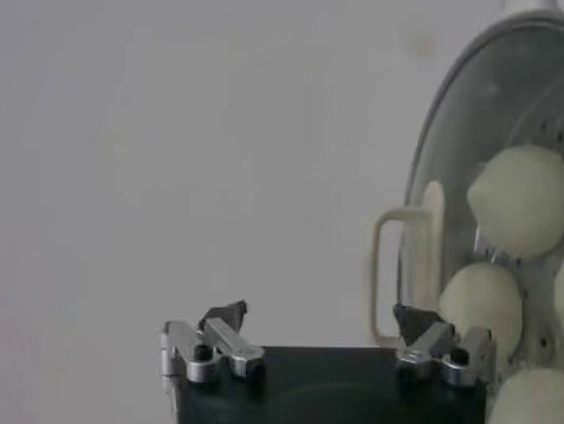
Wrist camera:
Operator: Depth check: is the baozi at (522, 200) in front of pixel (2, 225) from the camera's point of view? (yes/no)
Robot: yes
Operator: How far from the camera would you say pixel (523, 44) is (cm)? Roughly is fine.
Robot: Pixel (523, 44) lies at roughly 22 cm from the camera.
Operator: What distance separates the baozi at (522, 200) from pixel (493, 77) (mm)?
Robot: Measured in 3D, the distance from the baozi at (522, 200) to pixel (493, 77) is 86 mm.
